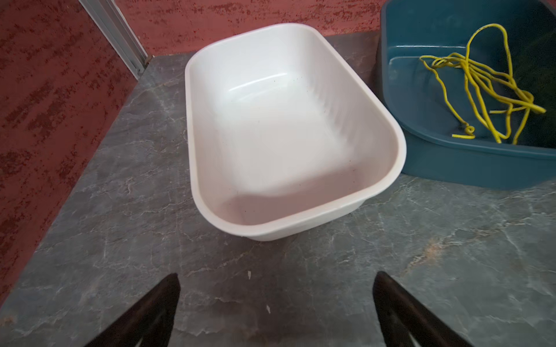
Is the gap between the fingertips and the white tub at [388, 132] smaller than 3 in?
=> no
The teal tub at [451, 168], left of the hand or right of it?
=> Horizontally, the teal tub at [451, 168] is offset from the gripper to the right.
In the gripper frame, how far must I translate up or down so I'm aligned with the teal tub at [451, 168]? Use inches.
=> According to the wrist camera, the teal tub at [451, 168] sits relative to the claw's center line at 0.7 in up.
